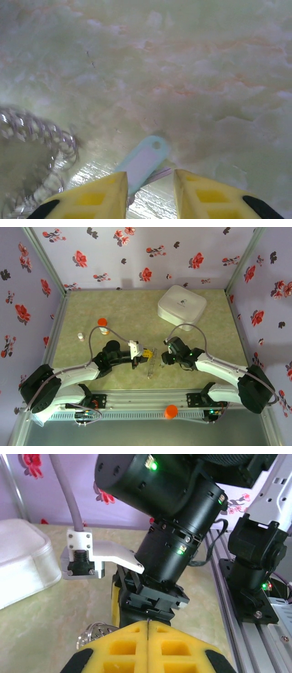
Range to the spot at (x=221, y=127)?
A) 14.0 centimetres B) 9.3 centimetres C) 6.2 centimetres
A)
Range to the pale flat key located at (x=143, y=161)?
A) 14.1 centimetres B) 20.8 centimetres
A)
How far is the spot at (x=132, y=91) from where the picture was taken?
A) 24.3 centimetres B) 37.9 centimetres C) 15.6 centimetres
C)
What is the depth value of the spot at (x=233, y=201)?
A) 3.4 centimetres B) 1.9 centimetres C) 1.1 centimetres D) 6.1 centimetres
D)
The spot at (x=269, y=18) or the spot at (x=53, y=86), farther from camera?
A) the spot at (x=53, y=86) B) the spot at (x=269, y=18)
A)
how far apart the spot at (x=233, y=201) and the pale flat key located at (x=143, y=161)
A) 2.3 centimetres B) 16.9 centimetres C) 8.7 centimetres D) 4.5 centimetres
C)
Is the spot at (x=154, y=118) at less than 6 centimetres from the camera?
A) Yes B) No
B)
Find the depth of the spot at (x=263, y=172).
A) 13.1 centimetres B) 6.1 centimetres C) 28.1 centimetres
A)
